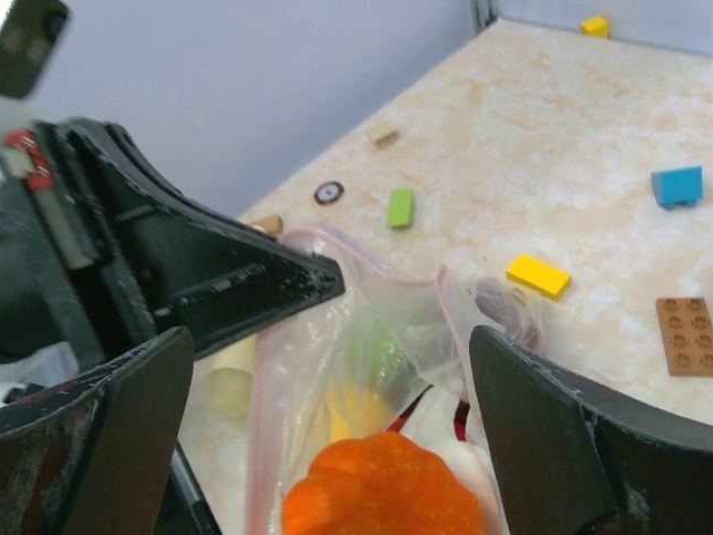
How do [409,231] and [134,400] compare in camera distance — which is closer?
[134,400]

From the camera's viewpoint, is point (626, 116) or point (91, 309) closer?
point (91, 309)

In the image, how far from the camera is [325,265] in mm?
208

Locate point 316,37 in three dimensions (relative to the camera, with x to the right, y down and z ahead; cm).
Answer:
(-5.4, -31.2, 65.2)

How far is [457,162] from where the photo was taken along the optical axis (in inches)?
22.63

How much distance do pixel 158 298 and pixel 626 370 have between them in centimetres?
34.4

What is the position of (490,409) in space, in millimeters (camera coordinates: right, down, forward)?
(36, 39, 132)

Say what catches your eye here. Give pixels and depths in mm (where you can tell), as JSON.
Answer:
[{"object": "yellow lemon", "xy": [357, 412]}, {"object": "orange", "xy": [384, 490], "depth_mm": 185}]

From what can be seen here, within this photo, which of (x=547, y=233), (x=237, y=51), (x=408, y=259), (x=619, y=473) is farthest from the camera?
(x=237, y=51)

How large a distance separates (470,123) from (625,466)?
0.591m

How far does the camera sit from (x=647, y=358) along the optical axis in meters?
0.370

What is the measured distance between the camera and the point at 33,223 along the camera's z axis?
0.158 m

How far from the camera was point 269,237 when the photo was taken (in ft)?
0.673

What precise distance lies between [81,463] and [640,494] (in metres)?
0.089

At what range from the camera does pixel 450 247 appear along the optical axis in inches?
19.59

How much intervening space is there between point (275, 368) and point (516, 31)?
68.8cm

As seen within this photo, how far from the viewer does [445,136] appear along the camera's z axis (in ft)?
2.009

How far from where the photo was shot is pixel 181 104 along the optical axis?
0.589 m
